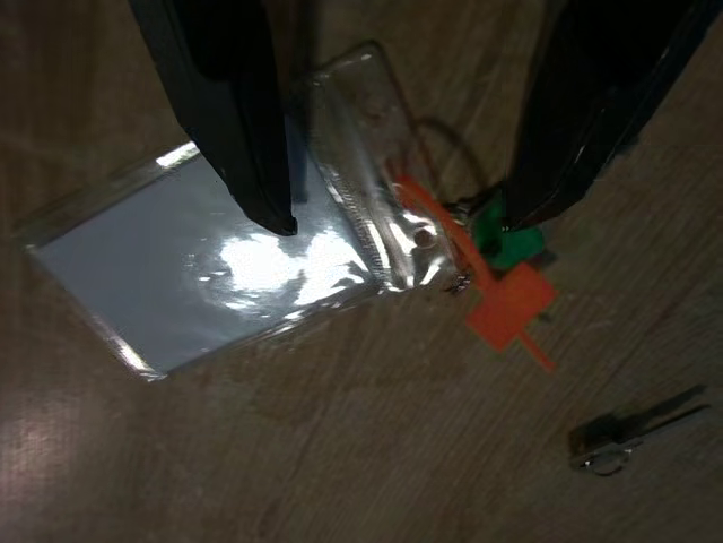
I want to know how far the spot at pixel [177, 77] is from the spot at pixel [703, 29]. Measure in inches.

~3 inches

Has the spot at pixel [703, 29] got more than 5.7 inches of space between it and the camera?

no

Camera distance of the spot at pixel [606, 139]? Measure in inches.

~3 inches

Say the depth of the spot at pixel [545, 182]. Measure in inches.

~3 inches

